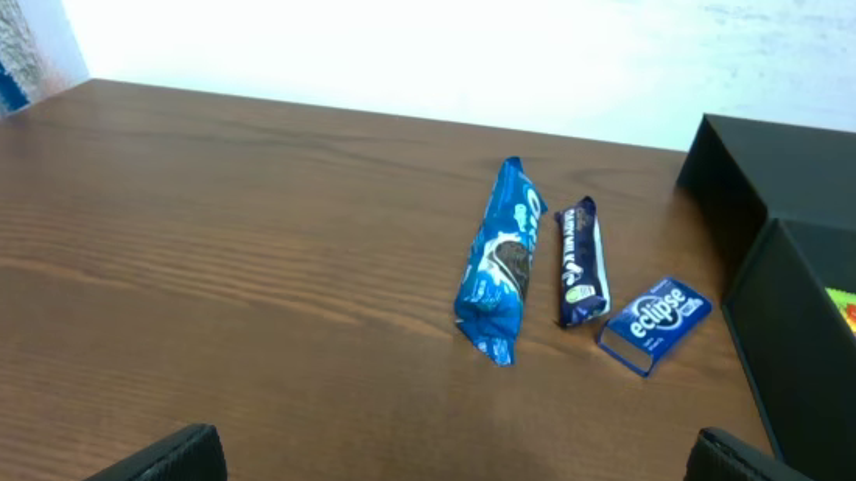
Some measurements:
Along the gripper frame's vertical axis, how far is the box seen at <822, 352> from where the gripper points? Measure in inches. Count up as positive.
-2.9
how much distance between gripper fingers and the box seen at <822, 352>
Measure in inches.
9.7
